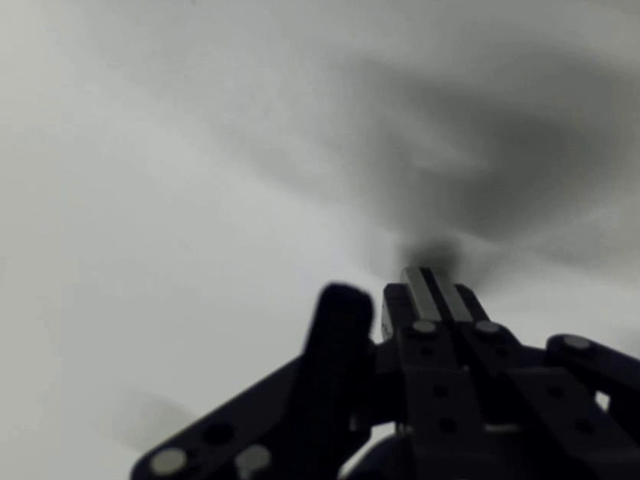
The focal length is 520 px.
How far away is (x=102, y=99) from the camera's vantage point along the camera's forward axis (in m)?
0.17

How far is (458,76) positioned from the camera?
13.6 cm

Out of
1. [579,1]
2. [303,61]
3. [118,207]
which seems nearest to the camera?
[579,1]

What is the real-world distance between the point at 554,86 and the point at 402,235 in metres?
0.06

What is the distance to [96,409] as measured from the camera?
0.856ft

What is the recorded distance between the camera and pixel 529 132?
0.459 ft

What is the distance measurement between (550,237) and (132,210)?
13.9 centimetres

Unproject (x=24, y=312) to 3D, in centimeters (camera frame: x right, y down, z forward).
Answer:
(-13.1, 3.2, 23.3)

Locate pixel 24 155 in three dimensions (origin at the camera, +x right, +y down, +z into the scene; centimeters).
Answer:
(-10.4, -3.0, 18.5)

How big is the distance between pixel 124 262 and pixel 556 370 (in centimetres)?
15.8

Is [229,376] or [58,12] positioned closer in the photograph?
[58,12]

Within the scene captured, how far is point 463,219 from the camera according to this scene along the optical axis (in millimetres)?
158

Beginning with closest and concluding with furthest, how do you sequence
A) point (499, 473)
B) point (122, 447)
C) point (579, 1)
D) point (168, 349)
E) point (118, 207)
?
point (499, 473) < point (579, 1) < point (118, 207) < point (168, 349) < point (122, 447)

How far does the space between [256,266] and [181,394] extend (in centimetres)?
8.9

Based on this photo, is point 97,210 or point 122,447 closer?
point 97,210

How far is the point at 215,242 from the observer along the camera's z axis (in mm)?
186

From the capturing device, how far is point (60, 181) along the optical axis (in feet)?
0.61

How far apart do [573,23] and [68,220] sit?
0.577ft

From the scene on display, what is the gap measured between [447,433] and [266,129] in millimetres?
105

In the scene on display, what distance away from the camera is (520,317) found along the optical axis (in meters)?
0.17

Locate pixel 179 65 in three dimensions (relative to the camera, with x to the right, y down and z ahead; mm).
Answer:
(-41, -51, 153)

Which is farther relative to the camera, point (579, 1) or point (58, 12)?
point (58, 12)

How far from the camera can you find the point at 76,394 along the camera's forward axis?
0.26 metres
